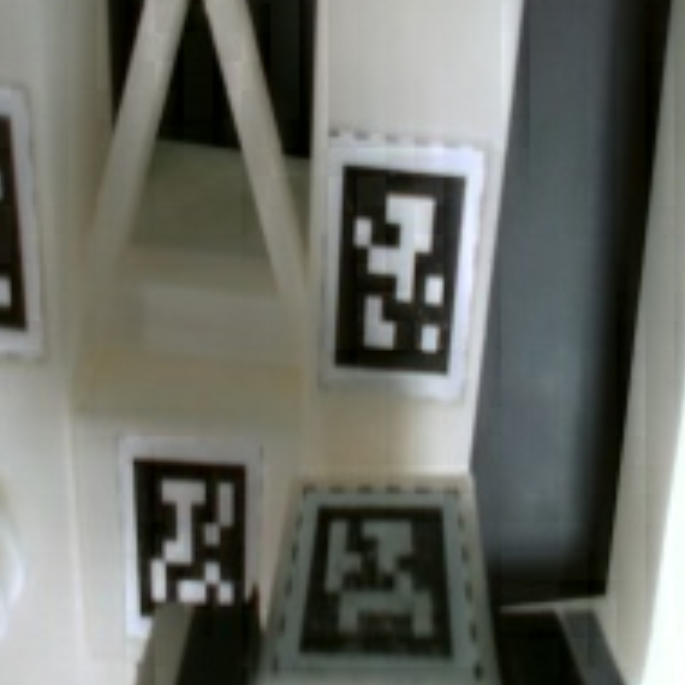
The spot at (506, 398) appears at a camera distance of 216 millimetres.
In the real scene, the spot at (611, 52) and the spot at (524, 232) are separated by 42 millimetres, point to point.
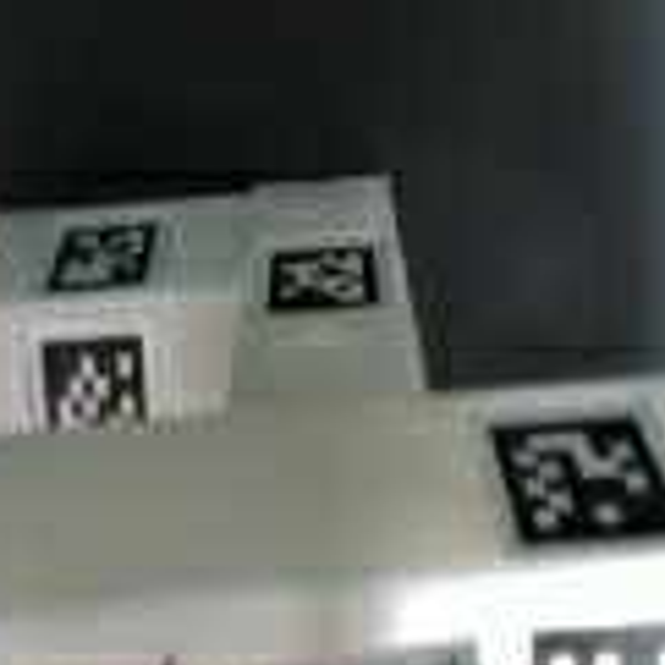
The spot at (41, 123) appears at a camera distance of 190 millimetres.
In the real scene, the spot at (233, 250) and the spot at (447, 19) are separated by 56 millimetres, point to point.
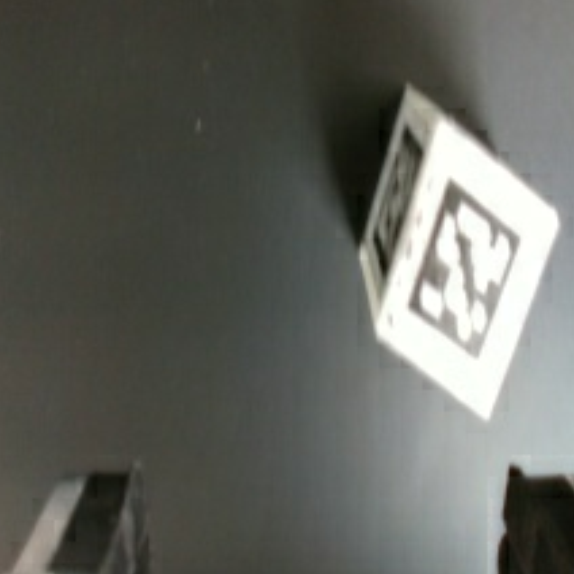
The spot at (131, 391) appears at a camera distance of 142 millimetres.
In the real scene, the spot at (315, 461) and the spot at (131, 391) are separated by 63 millimetres, point to point.
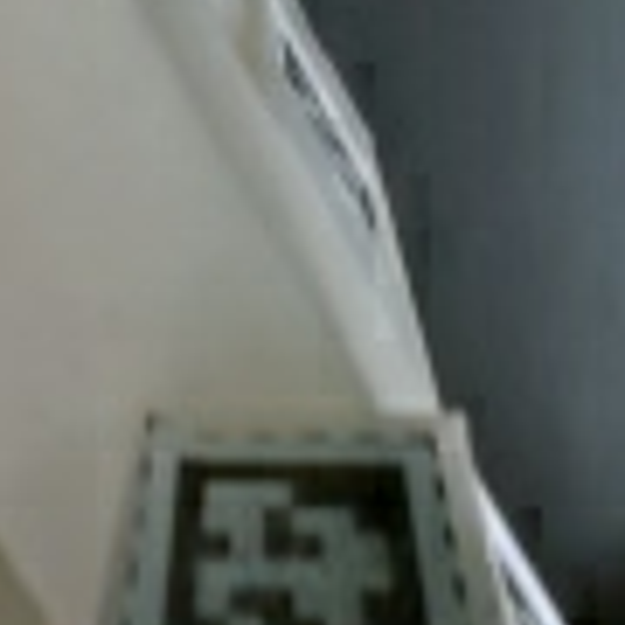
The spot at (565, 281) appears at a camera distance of 209 millimetres.
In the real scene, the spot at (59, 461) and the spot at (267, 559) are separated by 34 millimetres, point to point.
